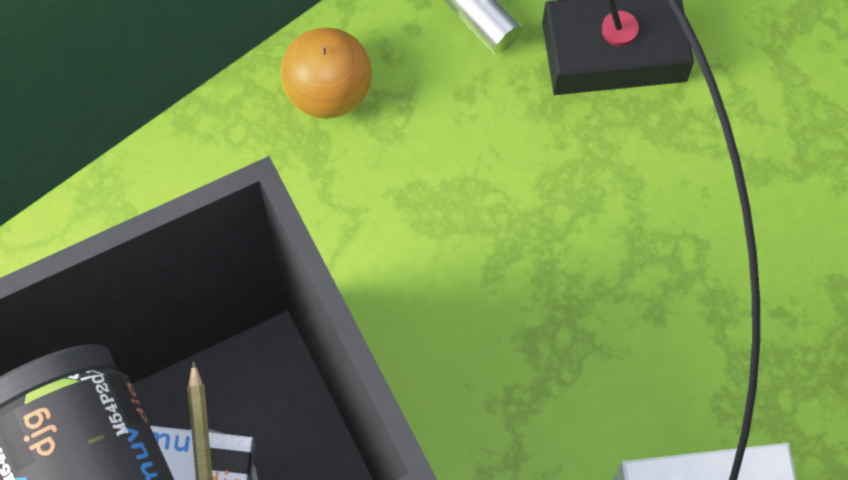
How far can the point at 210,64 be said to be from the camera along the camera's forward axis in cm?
159.3

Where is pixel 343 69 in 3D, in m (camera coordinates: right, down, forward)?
(-0.053, -0.113, 1.084)

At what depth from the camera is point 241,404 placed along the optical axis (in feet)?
3.46

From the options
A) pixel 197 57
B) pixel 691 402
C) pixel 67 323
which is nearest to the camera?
pixel 67 323

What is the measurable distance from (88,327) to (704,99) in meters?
0.46

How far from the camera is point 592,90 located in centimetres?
113.6

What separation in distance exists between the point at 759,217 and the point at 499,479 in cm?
25.4

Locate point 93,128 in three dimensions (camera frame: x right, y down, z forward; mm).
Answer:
(-310, -104, 1533)

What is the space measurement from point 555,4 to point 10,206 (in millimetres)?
648

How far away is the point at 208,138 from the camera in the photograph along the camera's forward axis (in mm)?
1124

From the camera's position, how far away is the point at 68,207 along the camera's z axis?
110.5 centimetres

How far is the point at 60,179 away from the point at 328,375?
0.65 metres

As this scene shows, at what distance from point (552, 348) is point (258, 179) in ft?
0.93

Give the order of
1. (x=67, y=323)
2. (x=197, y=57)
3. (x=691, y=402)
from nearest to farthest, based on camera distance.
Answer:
(x=67, y=323) → (x=691, y=402) → (x=197, y=57)

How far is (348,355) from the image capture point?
842mm

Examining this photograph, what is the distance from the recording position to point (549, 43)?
1129 millimetres

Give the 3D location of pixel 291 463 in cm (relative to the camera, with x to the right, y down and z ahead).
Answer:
(-8.4, 14.2, 104.0)

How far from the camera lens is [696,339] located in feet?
3.53

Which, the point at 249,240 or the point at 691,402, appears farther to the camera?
the point at 691,402

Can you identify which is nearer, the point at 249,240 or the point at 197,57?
the point at 249,240

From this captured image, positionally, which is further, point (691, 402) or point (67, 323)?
point (691, 402)

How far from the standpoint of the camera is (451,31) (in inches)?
45.49

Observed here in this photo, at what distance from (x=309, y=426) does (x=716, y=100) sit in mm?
357
